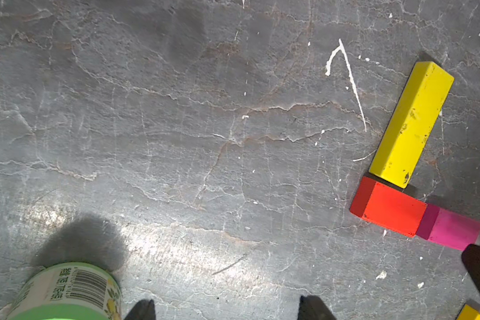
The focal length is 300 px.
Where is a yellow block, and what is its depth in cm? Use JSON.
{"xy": [421, 101], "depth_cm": 22.6}
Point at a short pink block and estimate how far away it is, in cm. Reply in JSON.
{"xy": [445, 228], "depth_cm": 25.3}
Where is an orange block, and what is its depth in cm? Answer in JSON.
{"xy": [382, 206], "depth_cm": 23.1}
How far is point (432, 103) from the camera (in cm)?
22.9
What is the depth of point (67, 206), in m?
0.18
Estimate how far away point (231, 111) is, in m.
0.20
